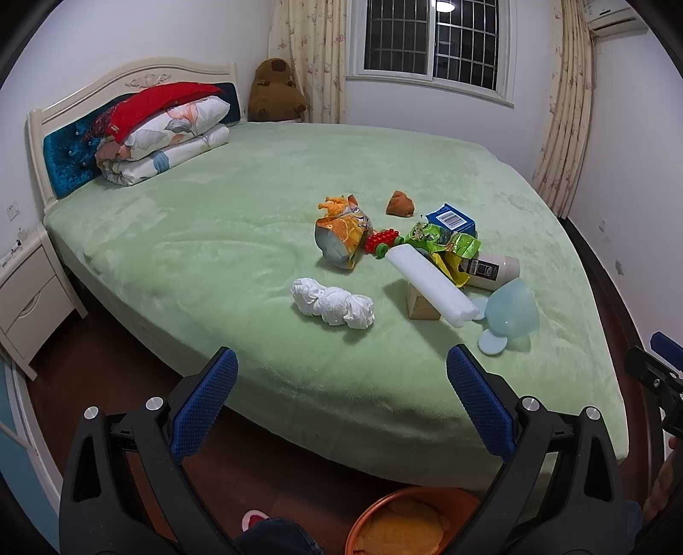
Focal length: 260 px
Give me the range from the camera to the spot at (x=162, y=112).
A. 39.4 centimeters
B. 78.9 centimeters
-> B
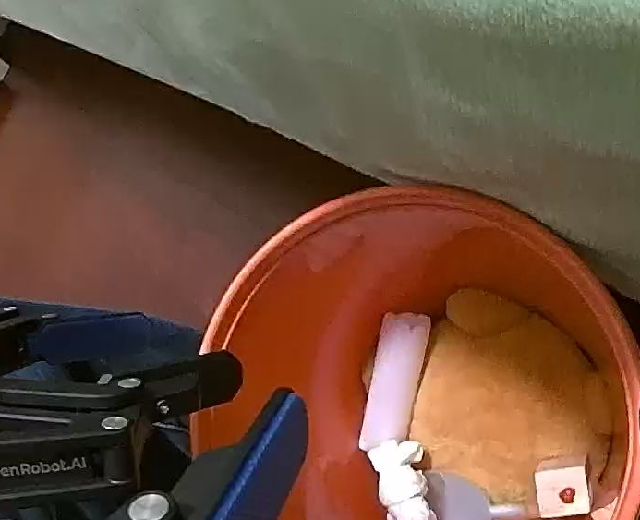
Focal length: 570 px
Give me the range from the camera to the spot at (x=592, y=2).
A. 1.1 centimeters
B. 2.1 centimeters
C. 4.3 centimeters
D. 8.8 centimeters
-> D
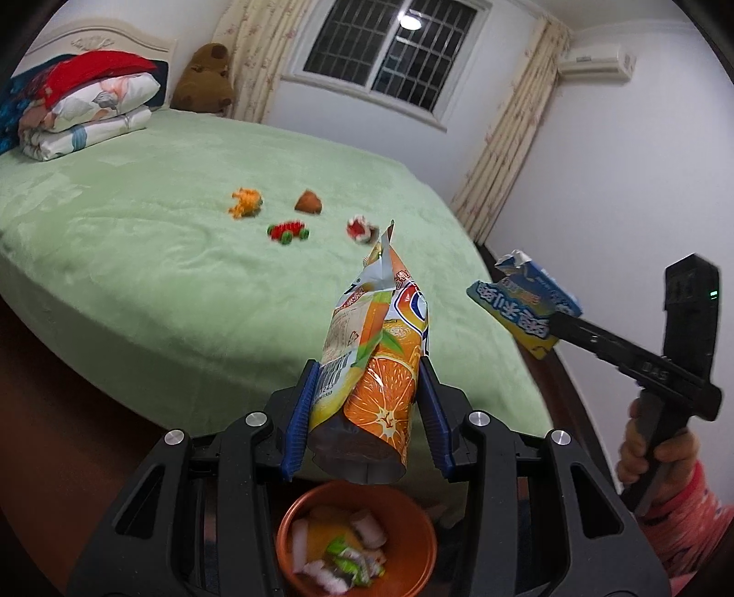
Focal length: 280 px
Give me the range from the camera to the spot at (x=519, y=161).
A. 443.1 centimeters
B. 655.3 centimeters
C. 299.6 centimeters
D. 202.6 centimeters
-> D
